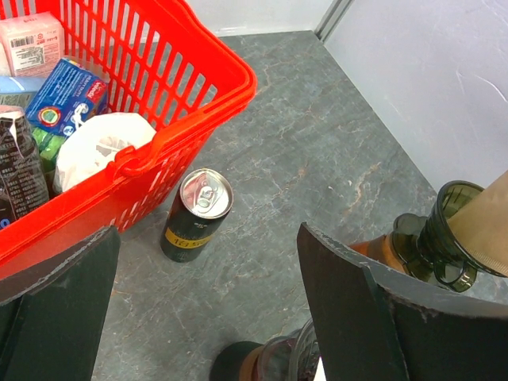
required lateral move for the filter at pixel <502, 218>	right
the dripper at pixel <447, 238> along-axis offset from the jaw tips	94 millimeters
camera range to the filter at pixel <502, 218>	295 millimeters
